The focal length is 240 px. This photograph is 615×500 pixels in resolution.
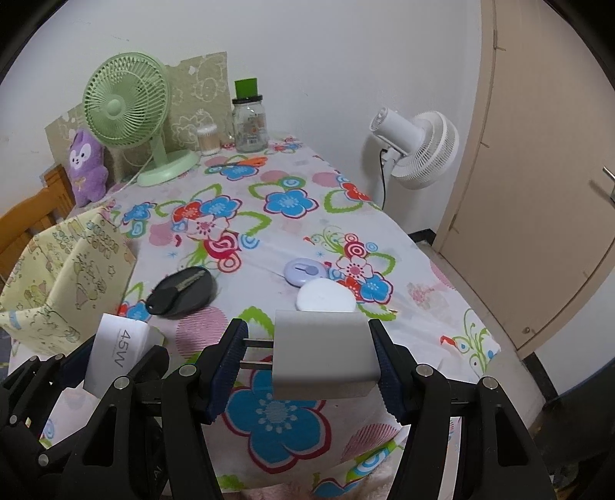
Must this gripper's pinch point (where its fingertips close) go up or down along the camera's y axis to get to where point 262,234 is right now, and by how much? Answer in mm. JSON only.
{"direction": "up", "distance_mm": 73}

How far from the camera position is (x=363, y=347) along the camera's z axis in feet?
0.314

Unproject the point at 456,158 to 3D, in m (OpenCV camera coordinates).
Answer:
(0.740, -0.517, 0.906)

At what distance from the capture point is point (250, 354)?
0.187 metres

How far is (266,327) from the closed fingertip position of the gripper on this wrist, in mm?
90

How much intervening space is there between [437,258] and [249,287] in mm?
1348

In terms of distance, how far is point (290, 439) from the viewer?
5.49 inches

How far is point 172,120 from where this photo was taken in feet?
1.580

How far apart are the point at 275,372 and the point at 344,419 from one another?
0.109 metres

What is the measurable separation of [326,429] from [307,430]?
14 millimetres

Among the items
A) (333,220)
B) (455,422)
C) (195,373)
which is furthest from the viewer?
(333,220)

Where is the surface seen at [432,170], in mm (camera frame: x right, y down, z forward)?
(356, -260, 562)

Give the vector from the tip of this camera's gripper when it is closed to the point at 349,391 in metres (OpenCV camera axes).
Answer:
(0.018, 0.019, -0.037)

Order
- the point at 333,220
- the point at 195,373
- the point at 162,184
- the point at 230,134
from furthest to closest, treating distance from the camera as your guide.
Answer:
the point at 230,134, the point at 162,184, the point at 333,220, the point at 195,373

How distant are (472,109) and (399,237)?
40.88 inches

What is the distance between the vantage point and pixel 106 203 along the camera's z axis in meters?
0.404

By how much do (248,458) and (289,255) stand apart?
211 millimetres

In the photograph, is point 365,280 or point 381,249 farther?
point 381,249

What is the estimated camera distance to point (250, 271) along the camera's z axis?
25.5cm

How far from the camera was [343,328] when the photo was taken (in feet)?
0.336

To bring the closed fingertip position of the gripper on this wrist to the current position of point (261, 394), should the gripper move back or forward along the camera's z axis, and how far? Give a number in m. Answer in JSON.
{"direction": "forward", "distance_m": 0.036}

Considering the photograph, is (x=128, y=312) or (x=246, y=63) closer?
(x=128, y=312)

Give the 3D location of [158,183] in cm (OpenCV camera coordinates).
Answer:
(-32.8, -18.0, 43.5)

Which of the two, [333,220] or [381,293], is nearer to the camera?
[381,293]

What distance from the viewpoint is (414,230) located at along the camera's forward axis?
124.5 cm

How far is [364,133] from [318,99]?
214mm

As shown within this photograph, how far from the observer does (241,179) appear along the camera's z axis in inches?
16.16
